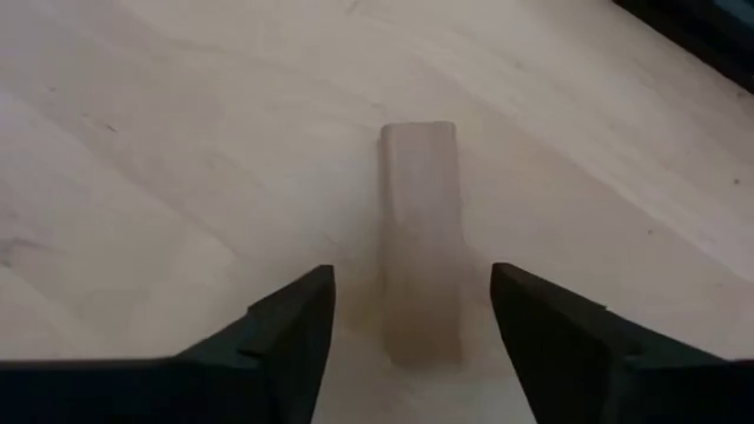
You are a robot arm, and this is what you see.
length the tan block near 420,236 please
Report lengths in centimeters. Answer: I make the tan block near 420,236 about 8.6 centimeters.
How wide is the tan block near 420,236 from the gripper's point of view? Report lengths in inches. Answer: 1.2 inches, roughly.
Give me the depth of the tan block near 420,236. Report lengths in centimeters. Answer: I'd say 13.5 centimeters.
